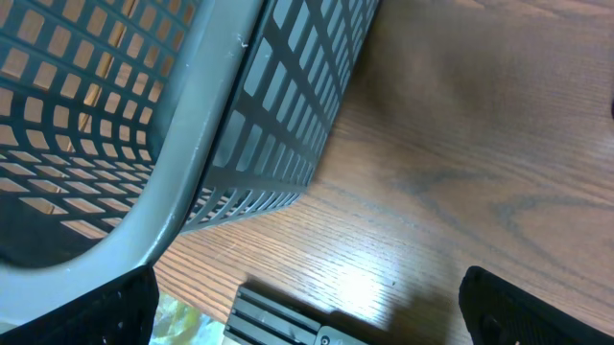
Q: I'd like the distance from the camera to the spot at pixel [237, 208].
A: Roughly 0.198 m.
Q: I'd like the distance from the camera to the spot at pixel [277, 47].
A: Roughly 0.155 m.
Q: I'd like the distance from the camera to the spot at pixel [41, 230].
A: Roughly 0.161 m.
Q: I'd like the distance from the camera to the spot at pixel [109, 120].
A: Roughly 0.347 m.
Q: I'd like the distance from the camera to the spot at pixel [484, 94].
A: Roughly 0.330 m.
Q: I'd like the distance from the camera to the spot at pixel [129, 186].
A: Roughly 0.280 m.
